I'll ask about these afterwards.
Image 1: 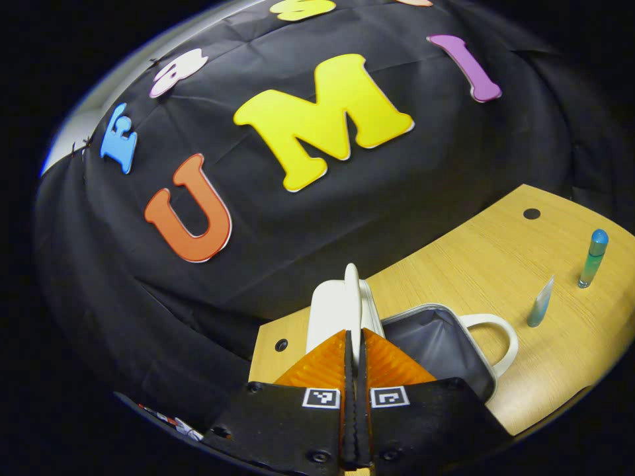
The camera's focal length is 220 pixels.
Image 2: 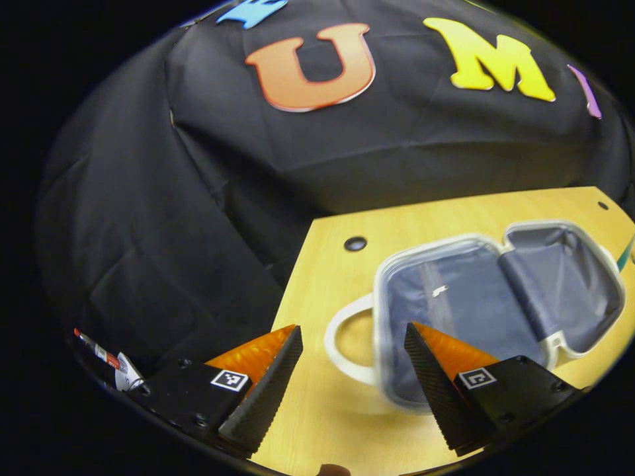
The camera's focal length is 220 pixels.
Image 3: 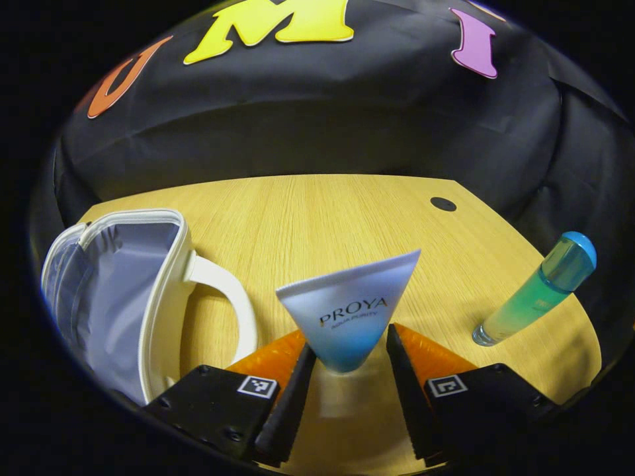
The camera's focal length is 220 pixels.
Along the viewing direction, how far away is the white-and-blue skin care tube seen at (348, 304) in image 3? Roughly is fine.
Approx. 81 mm.
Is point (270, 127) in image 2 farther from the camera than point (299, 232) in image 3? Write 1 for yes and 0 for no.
1
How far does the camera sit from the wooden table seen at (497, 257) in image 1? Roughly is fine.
Approx. 333 mm.
